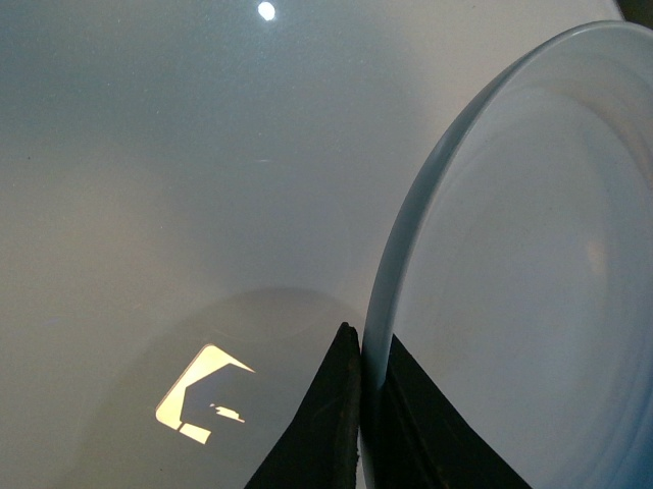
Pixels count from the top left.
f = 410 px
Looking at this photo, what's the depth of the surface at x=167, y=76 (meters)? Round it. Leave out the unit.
0.22
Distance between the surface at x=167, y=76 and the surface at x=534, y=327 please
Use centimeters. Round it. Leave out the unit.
22
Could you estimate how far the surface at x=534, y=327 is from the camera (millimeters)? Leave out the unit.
156
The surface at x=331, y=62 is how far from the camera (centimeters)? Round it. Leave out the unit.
27
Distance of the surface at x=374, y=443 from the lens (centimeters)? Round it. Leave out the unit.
8
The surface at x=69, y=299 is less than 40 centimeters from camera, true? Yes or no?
Yes.
